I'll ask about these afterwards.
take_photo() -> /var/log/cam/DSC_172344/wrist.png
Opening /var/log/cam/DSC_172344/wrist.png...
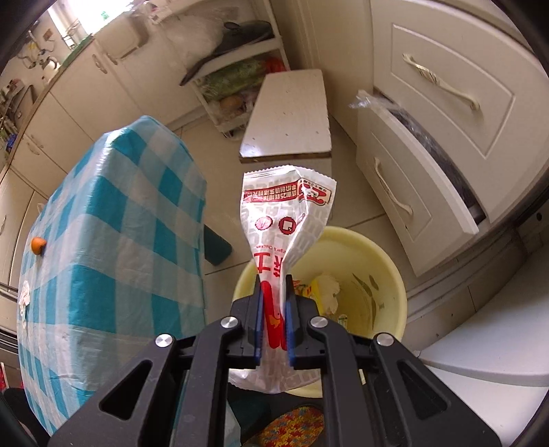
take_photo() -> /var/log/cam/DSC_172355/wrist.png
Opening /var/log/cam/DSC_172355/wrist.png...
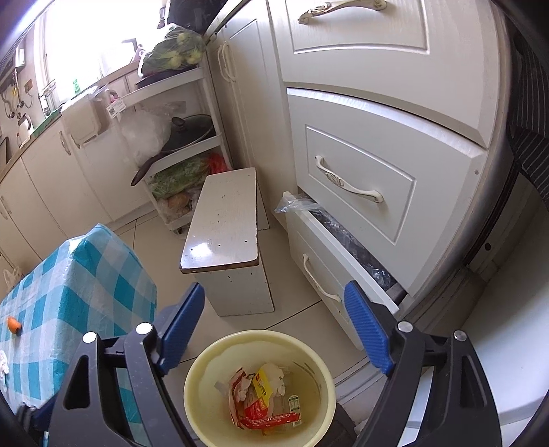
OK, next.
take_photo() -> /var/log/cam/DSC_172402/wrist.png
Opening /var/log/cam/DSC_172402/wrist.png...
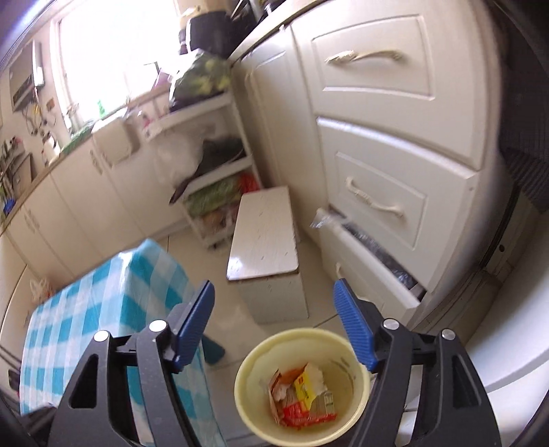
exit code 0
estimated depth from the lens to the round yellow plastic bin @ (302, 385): 36cm.
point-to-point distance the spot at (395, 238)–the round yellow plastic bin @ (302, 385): 35cm.
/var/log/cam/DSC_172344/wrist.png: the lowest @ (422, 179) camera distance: 25cm.
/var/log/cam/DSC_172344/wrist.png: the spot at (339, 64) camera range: 38cm.
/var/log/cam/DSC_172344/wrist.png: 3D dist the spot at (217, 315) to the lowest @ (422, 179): 55cm.
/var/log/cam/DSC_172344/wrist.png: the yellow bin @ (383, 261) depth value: 24cm.
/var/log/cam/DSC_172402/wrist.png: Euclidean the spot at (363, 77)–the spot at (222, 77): 55cm.
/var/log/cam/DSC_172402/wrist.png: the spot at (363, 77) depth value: 21cm.
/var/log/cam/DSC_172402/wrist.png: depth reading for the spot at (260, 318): 62cm.
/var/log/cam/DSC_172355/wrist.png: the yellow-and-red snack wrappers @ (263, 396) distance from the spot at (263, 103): 61cm.
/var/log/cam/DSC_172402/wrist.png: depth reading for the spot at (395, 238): 32cm.
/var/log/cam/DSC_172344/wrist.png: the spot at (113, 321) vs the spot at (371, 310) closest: The spot at (113, 321).
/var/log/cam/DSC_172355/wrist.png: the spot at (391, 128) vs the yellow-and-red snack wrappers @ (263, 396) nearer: The spot at (391, 128).
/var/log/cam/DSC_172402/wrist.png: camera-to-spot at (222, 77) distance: 56cm.
